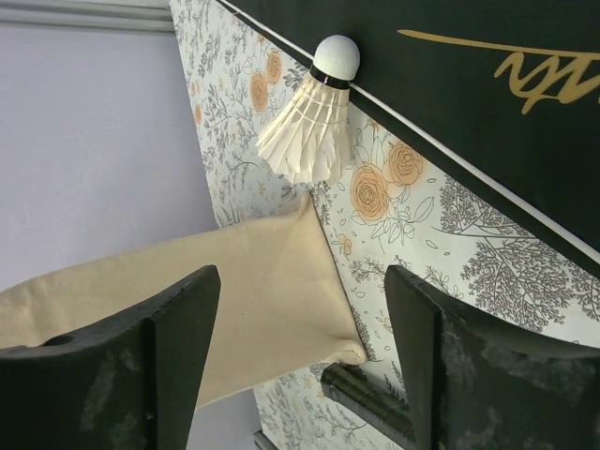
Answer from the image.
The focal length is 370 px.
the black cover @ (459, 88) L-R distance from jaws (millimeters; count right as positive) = 72
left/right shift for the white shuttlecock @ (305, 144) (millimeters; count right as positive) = 3
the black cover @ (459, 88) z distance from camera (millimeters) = 164
